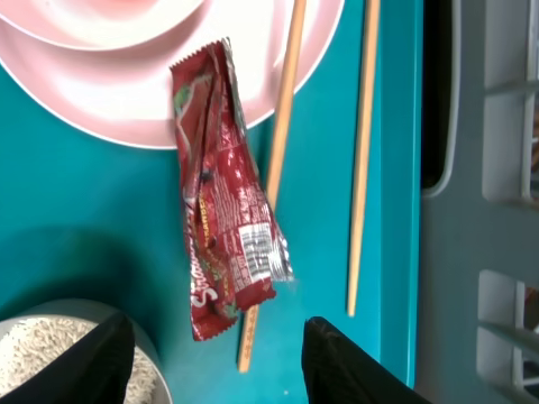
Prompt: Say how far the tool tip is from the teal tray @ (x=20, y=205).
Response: Approximately 15.9 cm

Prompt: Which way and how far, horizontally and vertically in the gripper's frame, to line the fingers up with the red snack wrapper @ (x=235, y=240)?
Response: 0.8 cm to the right and 2.9 cm down

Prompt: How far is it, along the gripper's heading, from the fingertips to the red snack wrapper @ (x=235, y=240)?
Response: Approximately 9.2 cm

